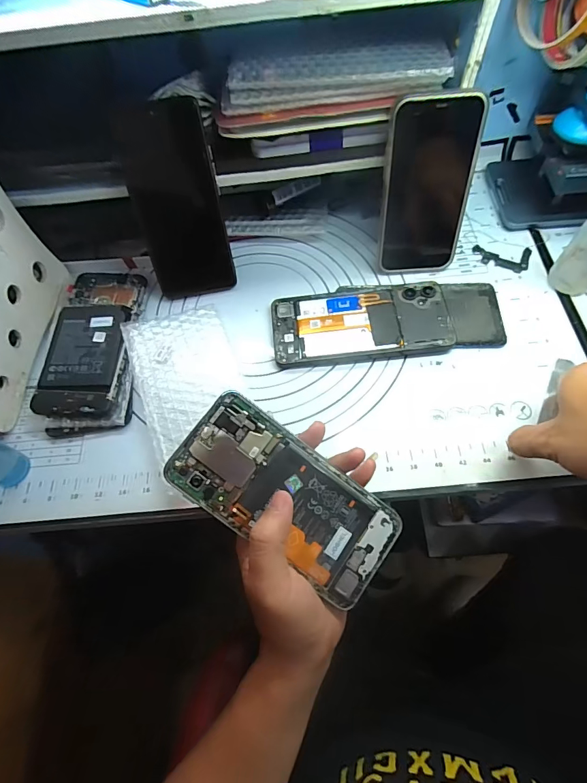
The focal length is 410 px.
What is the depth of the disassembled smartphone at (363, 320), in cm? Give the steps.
Edges: (272, 336), (449, 315)
Actual span parallel to the image plane ~ 16.9 cm
Span in pixels = sqrt((449 - 272)**2 + (336 - 315)**2) = 178 px
Distance from the camera = focal length * actual span / span in pixels = 410 * 16.9 / 178 = 38.9 cm
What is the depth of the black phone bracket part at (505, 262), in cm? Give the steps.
Edges: (472, 252), (531, 255)
Actual span parallel to the image plane ~ 6.1 cm
Span in pixels = sqrt((531 - 472)**2 + (255 - 252)**2) = 59 px
Distance from the camera = focal length * actual span / span in pixels = 410 * 6.1 / 59 = 42.4 cm
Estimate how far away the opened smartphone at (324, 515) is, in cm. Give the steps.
Edges: (192, 429), (379, 568)
Actual span parallel to the image plane ~ 16.1 cm
Span in pixels = sqrt((379 - 192)**2 + (568 - 429)**2) = 233 px
Distance from the camera = focal length * actual span / span in pixels = 410 * 16.1 / 233 = 28.3 cm
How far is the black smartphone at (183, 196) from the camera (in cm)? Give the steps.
Edges: (152, 100), (196, 296)
Actual span parallel to the image plane ~ 18.2 cm
Span in pixels = sqrt((196 - 152)**2 + (296 - 100)**2) = 201 px
Distance from the camera = focal length * actual span / span in pixels = 410 * 18.2 / 201 = 37.1 cm
